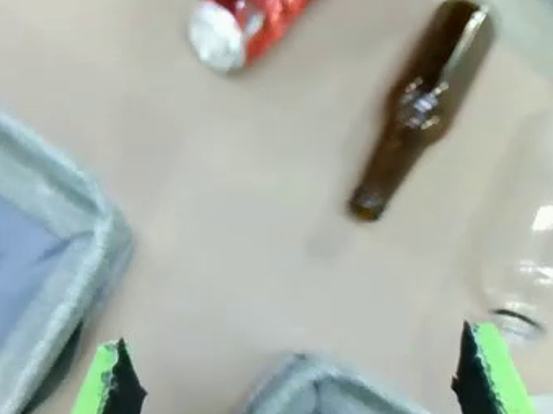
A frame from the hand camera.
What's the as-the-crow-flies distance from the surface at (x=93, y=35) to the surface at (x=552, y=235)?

Approximately 39.4 cm.

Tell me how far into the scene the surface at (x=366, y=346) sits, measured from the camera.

Close to 40.5 cm.

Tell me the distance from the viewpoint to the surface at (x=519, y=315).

I'd say 42.7 cm.

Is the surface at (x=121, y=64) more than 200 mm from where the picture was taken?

Yes

